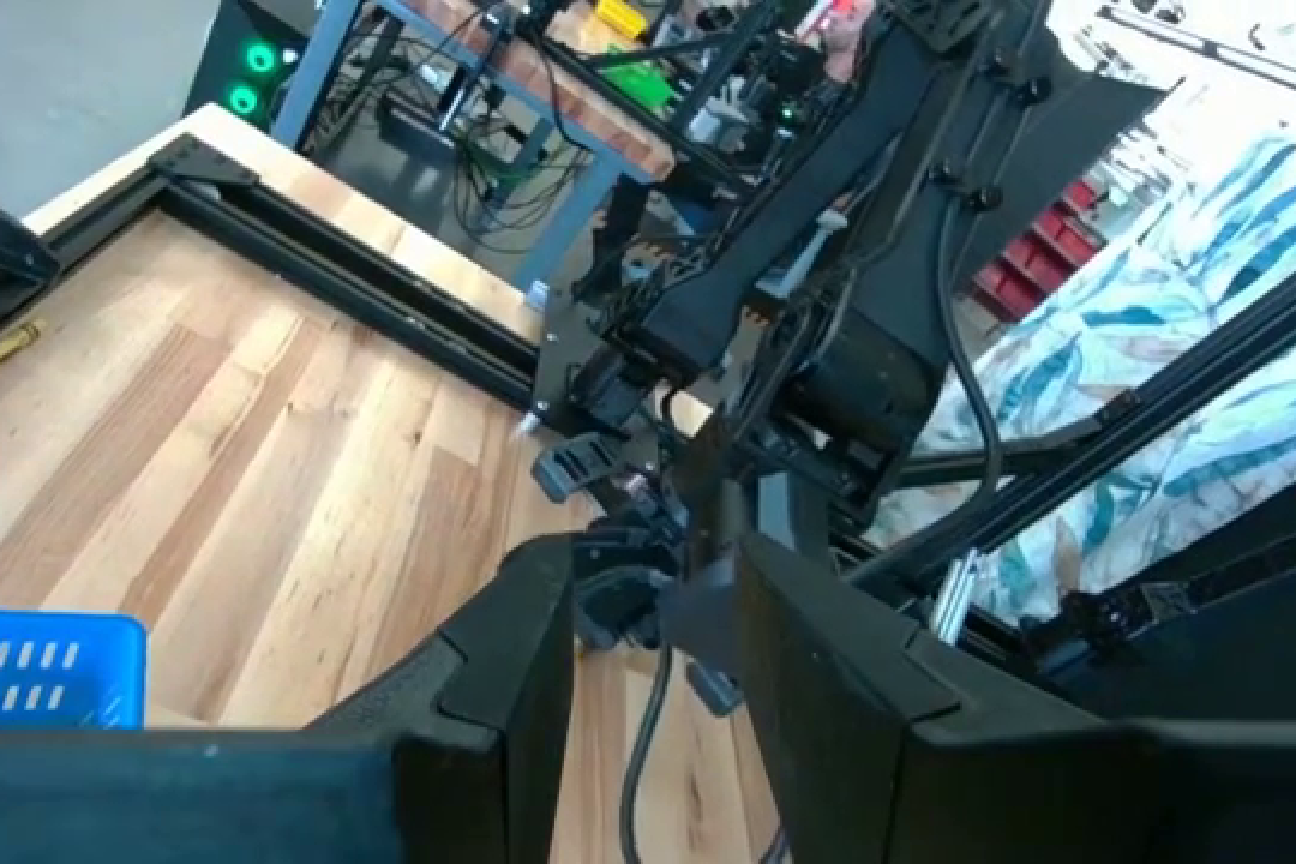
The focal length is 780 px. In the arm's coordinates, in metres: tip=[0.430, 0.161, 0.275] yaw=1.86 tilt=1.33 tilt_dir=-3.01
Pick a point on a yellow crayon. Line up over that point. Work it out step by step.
Yellow crayon: pixel (20, 337)
Where the gripper would land: below the image
Error right in the image: about -0.199 m
Error up in the image: about 0.282 m
Image right, in the arm's axes = (cos(yaw), sin(yaw)) = (cos(1.86), sin(1.86)) = (-0.285, 0.958)
Image up, in the arm's axes = (-sin(yaw), cos(yaw)) = (-0.958, -0.285)
Move = error right * image right + error up * image up = -0.199 * (-0.285, 0.958) + 0.282 * (-0.958, -0.285) = (-0.213, -0.271) m
New position = tip + move = (0.430, 0.161) + (-0.213, -0.271) = (0.217, -0.110) m
Distance to move = sqrt((-0.213)^2 + (-0.271)^2) = 0.345 m
Lined up before the move (within 0.02 m)? 0.345 >= 0.02, so no
